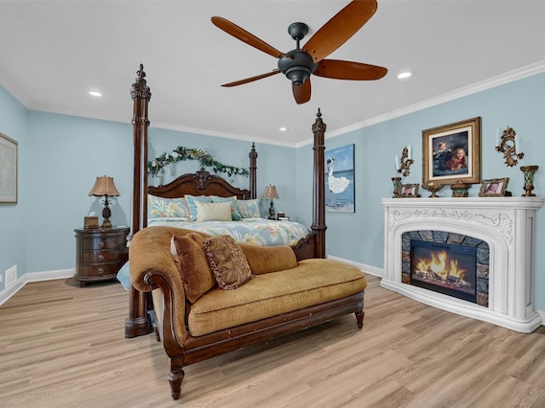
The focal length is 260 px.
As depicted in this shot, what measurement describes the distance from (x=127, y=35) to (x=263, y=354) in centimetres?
284

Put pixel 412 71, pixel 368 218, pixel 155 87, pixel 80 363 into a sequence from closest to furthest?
pixel 80 363, pixel 412 71, pixel 155 87, pixel 368 218

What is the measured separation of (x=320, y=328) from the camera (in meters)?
2.47

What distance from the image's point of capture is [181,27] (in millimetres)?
2090

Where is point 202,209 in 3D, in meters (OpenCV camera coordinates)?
(-1.06, 0.08, 4.03)

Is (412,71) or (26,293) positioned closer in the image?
(412,71)

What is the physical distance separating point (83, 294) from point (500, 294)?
15.6 ft

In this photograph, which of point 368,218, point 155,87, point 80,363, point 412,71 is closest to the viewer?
point 80,363

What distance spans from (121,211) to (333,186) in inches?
148

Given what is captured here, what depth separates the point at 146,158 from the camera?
8.00 feet

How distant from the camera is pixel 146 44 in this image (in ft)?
7.63

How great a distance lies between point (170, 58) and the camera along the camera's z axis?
2542mm

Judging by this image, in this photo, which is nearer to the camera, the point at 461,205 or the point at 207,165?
the point at 461,205

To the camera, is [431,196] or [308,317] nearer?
[308,317]

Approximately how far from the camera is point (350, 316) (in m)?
2.75

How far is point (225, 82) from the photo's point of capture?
305 centimetres

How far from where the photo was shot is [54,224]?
397cm

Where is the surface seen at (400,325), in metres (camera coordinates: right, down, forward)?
(1.26, 1.19, 2.53)

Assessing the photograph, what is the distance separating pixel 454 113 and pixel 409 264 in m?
2.04

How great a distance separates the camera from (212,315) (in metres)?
1.70

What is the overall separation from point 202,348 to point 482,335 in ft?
8.03

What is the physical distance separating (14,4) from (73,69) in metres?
0.92

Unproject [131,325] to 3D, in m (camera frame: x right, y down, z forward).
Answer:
(-1.22, 1.06, 2.31)
